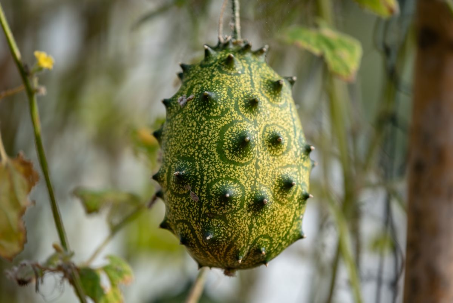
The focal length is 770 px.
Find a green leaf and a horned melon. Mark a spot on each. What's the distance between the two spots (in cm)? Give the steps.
Green leaf: pixel (329, 48), depth ≈ 46.4 cm
Horned melon: pixel (233, 160), depth ≈ 34.7 cm
Difference across the image ≈ 8.9 cm
Depth difference = 46.4 - 34.7 = 11.7 cm
Total distance = √(difference across the image² + depth difference²) = √(8.9² + 11.7²) = 14.7 cm
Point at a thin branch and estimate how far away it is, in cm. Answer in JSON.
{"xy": [114, 232], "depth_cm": 46.0}
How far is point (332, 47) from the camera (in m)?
0.465
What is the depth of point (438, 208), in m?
0.442
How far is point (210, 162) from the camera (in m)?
0.346
